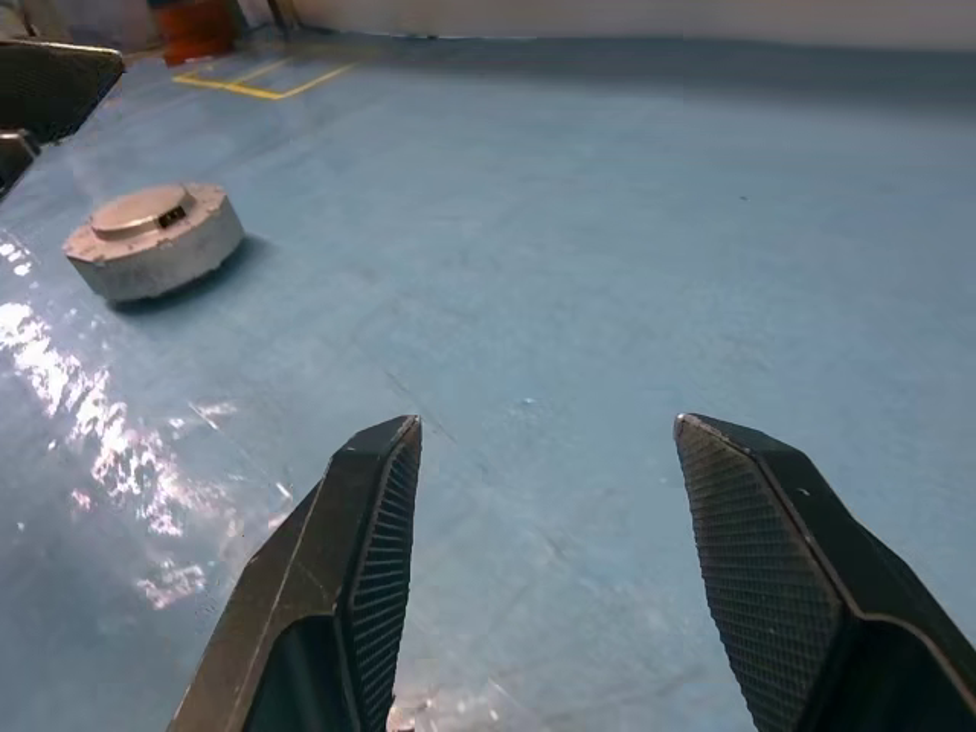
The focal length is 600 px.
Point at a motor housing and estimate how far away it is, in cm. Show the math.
Location: (154, 243)
Edges: (81, 275), (229, 202)
Size in pixels = sqrt((229 - 81)^2 + (275 - 202)^2) = 165 px
Real size ≈ 9.8 cm
Depth = focal length * real size / size in pixels = 600 * 9.8 / 165 = 35.6 cm
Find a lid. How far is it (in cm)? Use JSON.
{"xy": [142, 212], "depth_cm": 36.6}
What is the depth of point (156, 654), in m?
0.185
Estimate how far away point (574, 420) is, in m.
0.237
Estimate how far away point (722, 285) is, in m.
0.287
